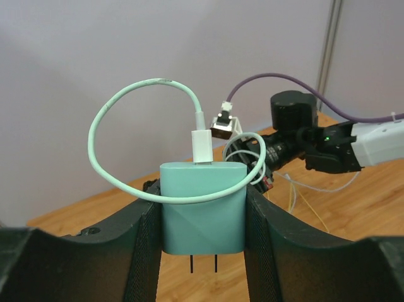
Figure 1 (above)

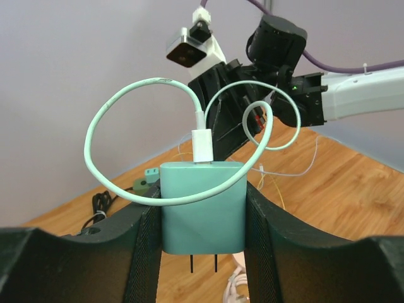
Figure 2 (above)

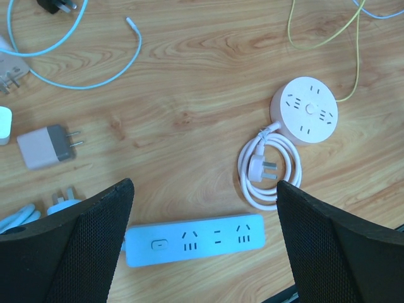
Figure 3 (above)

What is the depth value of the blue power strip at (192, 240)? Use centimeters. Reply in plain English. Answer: Close to 29.4 cm.
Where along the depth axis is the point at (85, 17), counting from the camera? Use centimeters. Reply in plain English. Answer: About 31.7 cm from the camera.
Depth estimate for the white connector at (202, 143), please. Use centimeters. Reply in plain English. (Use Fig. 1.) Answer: 12.0 cm from the camera.
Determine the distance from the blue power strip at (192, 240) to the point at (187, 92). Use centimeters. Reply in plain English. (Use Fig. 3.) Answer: Looks like 19.4 cm.
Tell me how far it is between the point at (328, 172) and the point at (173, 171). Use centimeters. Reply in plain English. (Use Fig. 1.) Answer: Straight line: 34.6 cm.
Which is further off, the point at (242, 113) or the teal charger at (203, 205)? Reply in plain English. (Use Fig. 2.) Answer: I'd go with the point at (242, 113).
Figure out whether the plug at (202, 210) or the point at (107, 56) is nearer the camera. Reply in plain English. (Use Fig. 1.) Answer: I'd say the plug at (202, 210).
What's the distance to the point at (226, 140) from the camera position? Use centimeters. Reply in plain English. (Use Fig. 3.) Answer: 34.9 cm, roughly.
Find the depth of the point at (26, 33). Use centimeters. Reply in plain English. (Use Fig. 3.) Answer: 29.6 cm or so.
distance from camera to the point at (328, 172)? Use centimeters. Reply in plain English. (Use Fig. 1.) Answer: Roughly 38.5 cm from the viewpoint.
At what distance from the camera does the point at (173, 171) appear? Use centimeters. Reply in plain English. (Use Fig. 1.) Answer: The point at (173, 171) sits about 10.9 cm away.
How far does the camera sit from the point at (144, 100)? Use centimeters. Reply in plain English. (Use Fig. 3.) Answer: Looks like 32.5 cm.
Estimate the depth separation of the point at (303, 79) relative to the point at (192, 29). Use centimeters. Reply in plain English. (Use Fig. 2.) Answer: Something like 7.8 cm.
